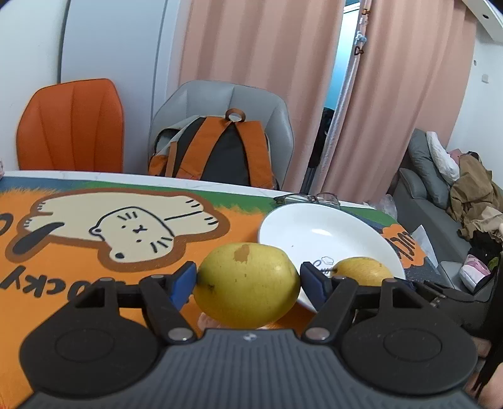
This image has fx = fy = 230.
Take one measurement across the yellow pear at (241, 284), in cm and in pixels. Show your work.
Actual size ~ 6.1 cm
Opposite edges: (196, 276), (298, 296)
Size in pixels = sqrt((298 - 196)**2 + (296 - 276)**2) = 104 px
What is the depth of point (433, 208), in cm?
145.8
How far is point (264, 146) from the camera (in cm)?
65.7
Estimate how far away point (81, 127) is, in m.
0.706
